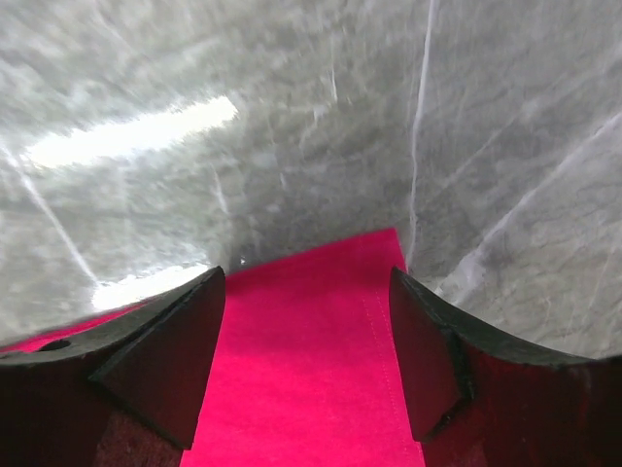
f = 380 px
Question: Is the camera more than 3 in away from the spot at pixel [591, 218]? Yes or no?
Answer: Yes.

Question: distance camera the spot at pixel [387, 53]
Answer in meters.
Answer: Maybe 0.13 m.

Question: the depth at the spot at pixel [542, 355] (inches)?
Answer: Roughly 3 in from the viewpoint.

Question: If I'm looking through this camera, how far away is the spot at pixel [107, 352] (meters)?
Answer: Approximately 0.07 m.

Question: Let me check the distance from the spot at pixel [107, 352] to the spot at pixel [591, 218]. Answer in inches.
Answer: Just about 7 in.

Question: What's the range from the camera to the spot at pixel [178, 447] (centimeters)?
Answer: Maybe 10 cm.

